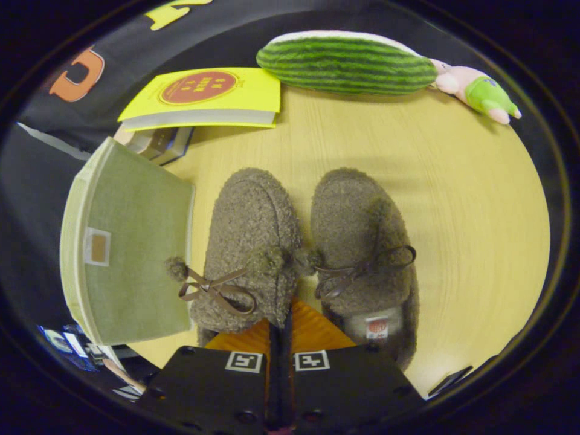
Question: How far into the scene is the yellow book at x=206, y=97, counting from the camera?
Answer: 234 millimeters from the camera.

Question: Looking at this photo, what's the depth of point x=145, y=340?
Answer: The camera is 144 millimeters from point x=145, y=340.

Question: distance camera the green fabric storage box at x=133, y=241
Answer: About 175 millimeters from the camera.

